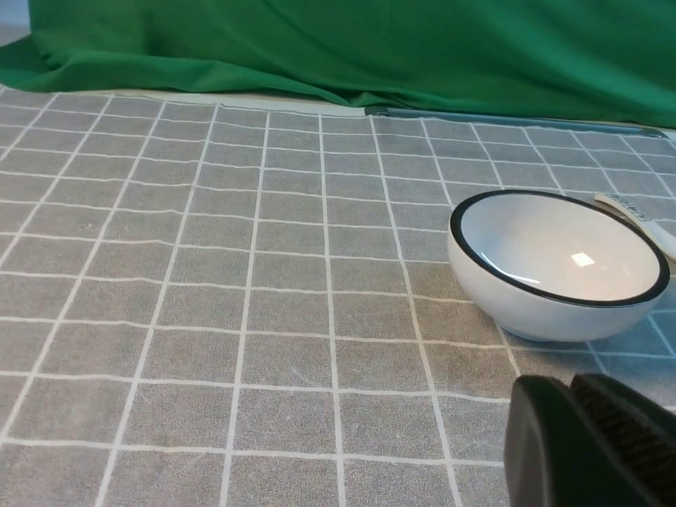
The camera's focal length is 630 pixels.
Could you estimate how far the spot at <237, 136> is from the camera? Approx. 21.5 inches.
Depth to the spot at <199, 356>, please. Approx. 12.5 inches.
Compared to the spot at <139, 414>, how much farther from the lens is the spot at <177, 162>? Approx. 8.3 inches.
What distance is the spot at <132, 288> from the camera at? Approx. 14.1 inches.
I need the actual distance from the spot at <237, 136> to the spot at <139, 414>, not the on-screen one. Approx. 12.4 inches.
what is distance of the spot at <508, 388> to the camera Approx. 12.8 inches.
